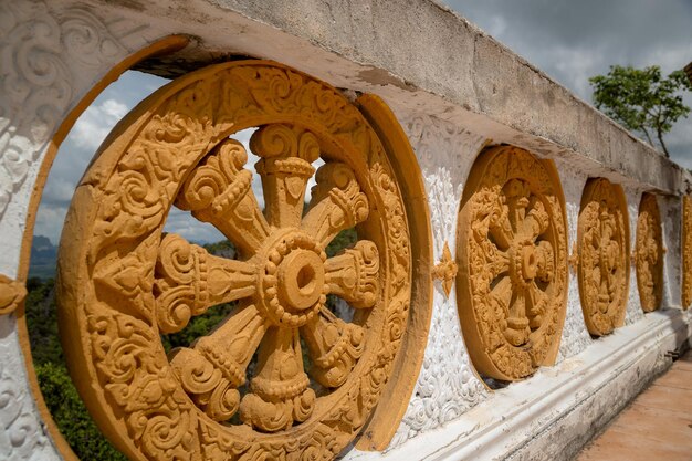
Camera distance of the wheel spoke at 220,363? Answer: Depth: 133.5 cm.
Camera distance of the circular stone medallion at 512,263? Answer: Depth: 207.7 cm.
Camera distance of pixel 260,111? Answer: Depth: 137.7 cm.
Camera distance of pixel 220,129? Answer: Depth: 132.1 cm.
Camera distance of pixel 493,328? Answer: Depth: 196.1 cm.
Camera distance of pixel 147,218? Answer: Depth: 123.0 cm.
